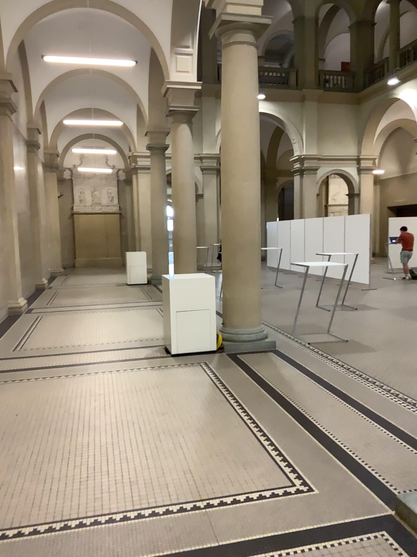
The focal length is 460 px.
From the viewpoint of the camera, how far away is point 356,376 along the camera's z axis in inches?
190

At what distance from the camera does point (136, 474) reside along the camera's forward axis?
9.88 feet

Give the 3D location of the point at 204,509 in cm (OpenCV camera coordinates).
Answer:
(-2, 134, 263)

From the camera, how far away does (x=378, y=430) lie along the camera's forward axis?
11.7 feet

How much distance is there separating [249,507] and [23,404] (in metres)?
2.49

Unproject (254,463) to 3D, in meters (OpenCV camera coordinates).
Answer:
(0.31, 1.29, 3.13)

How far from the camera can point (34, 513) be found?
2633 mm

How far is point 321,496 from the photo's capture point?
8.96ft

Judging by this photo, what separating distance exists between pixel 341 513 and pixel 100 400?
2.48 m

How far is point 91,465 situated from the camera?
10.3 feet

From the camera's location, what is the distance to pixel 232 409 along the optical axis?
4.07 m

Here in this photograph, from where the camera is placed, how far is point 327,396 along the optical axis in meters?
4.30

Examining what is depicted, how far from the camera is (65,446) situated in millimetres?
3424

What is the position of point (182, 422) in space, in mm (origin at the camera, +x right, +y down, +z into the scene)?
(-207, 1232, 3826)
